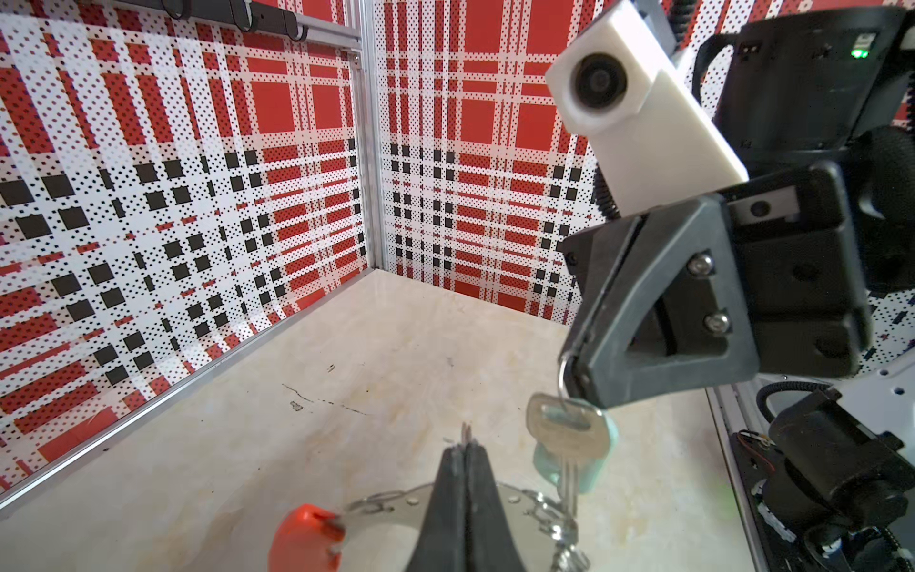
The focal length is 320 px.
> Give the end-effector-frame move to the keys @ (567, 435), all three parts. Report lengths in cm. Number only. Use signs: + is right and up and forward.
[3, 0, 1]
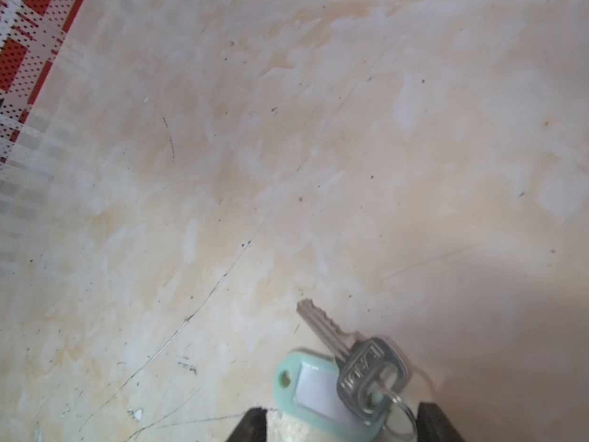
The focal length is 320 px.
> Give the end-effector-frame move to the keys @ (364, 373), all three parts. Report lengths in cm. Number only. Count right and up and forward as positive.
[1, 0, 2]
